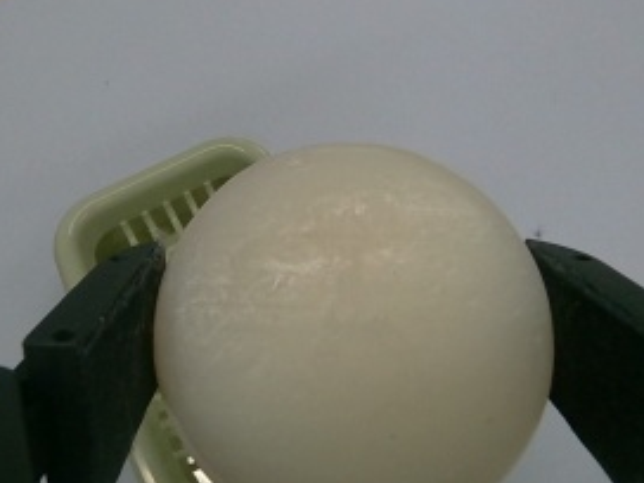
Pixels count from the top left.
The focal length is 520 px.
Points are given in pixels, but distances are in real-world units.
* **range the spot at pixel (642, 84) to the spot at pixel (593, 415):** 22.4 cm
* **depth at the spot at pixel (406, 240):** 7.6 cm
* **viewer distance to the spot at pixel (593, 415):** 8.1 cm
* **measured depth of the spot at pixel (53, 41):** 26.0 cm
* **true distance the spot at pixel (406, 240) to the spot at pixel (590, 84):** 22.0 cm
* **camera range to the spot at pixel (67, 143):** 23.2 cm
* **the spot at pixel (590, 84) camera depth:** 24.9 cm
